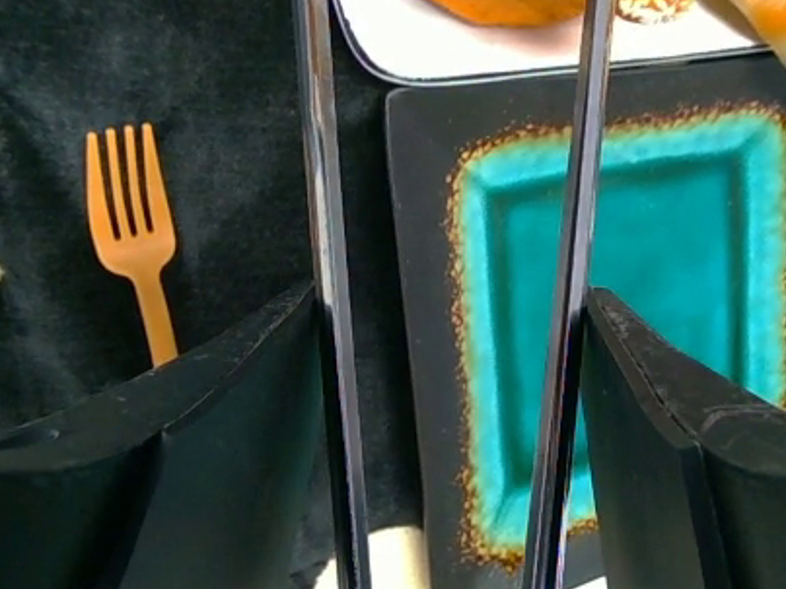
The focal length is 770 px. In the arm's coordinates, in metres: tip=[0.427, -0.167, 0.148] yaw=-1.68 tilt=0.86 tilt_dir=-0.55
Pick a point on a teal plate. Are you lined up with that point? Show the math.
Teal plate: at (716, 148)
Spot straight below the gripper: (311, 227)
Offset right in the picture ≈ 0.168 m
Offset up in the picture ≈ 0.022 m
Picture right, in the arm's axes = (cos(yaw), sin(yaw)) = (cos(-1.68), sin(-1.68)) = (-0.109, -0.994)
Picture up, in the arm's axes = (-sin(yaw), cos(yaw)) = (0.994, -0.109)
Move = offset right · picture right + offset up · picture up = 0.168 · (-0.109, -0.994) + 0.022 · (0.994, -0.109) = (0.004, -0.169) m
Target = tip + move = (0.427, -0.167) + (0.004, -0.169) = (0.431, -0.336) m
Length of the move = √(0.004² + (-0.169)²) = 0.169 m
Lined up (within 0.02 m)? 0.169 ≥ 0.02, so no
